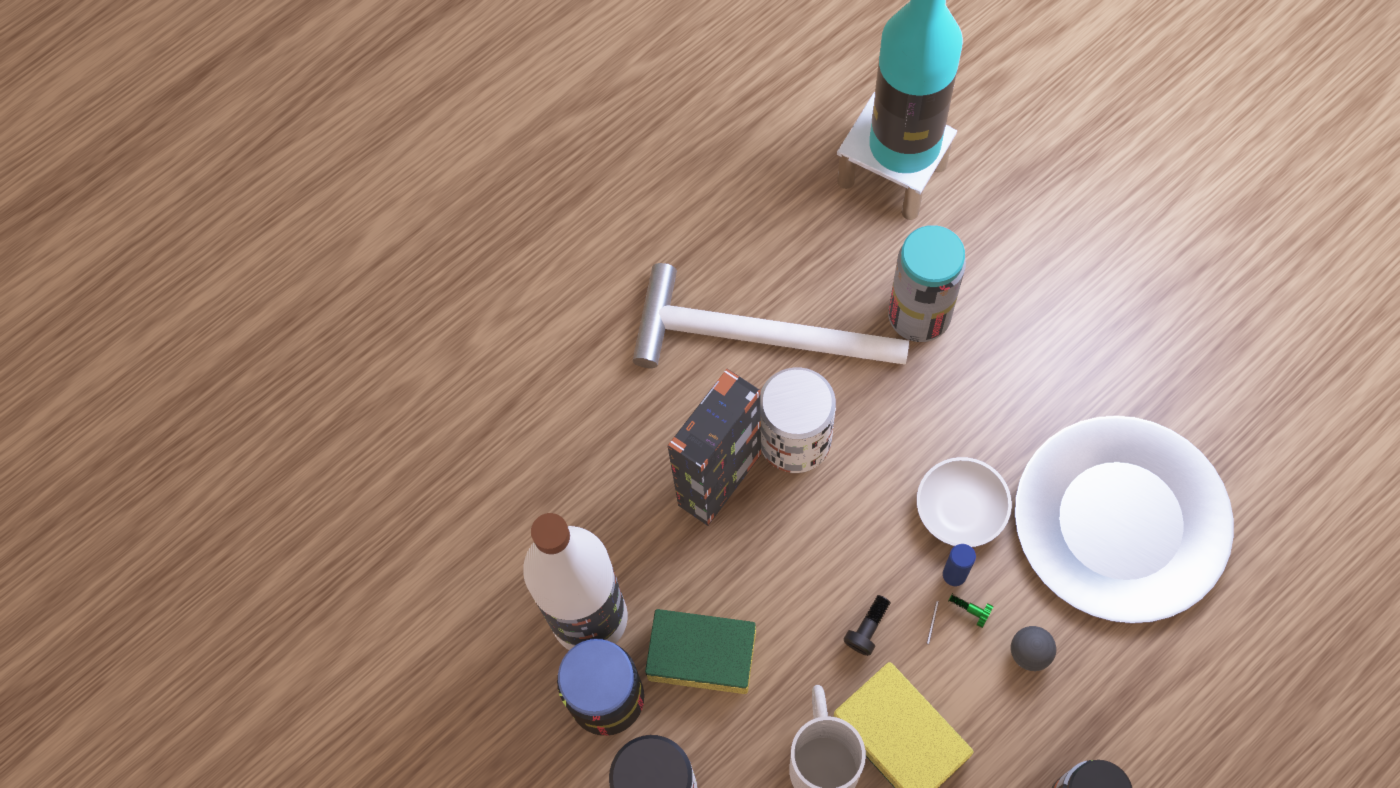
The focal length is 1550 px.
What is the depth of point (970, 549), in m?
1.464
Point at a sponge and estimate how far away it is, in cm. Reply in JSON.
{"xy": [701, 651], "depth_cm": 147.4}
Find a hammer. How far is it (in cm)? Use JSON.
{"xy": [746, 329], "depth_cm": 160.7}
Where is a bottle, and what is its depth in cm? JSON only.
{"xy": [573, 583], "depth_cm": 131.7}
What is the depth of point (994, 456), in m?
1.571
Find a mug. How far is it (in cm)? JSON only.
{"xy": [826, 750], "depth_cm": 146.7}
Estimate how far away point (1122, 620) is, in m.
1.489
